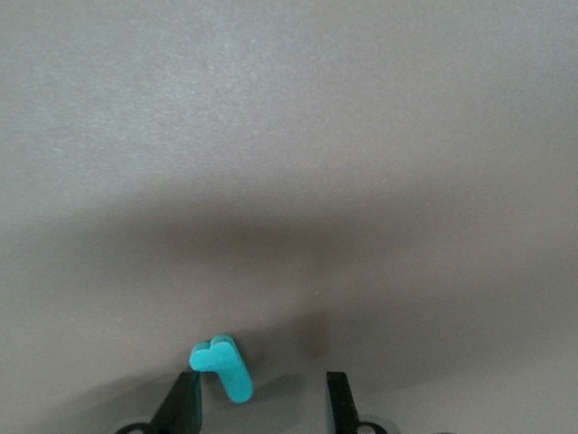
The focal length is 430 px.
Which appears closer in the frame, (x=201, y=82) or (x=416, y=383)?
(x=201, y=82)

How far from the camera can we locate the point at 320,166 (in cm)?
15.5

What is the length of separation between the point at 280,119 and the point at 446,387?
0.415 feet

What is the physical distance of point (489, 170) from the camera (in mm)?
165

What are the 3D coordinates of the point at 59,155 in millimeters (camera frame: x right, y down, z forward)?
(-76, -20, 140)

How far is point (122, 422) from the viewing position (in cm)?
15.4

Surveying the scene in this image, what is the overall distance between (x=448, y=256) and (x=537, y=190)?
45mm

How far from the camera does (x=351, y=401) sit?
0.441 ft

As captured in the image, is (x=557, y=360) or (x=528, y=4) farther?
(x=557, y=360)

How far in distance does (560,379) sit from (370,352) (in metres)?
0.090

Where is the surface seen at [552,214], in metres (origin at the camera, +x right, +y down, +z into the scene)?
(0.107, -0.001, 0.172)

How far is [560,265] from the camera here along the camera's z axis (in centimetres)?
17.5

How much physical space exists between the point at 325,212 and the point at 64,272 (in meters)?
0.093

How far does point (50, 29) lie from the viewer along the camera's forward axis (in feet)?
0.446

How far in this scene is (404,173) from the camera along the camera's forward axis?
0.525 ft

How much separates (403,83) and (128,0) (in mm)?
97

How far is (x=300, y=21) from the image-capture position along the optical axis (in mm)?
148

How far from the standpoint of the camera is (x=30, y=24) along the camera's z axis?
135mm

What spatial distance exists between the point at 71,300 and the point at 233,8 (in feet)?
0.373

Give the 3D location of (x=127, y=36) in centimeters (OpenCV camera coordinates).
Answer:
(-5.2, -5.8, 14.0)
